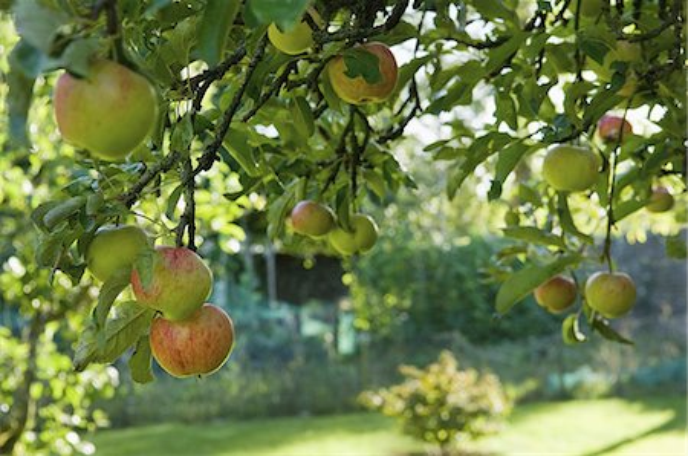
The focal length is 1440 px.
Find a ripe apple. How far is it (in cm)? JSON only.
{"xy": [106, 109], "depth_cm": 95.0}
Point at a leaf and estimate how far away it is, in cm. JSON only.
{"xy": [529, 280], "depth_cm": 149.5}
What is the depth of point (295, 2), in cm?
91.5
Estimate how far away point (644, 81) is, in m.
1.402
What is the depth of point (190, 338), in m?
1.110
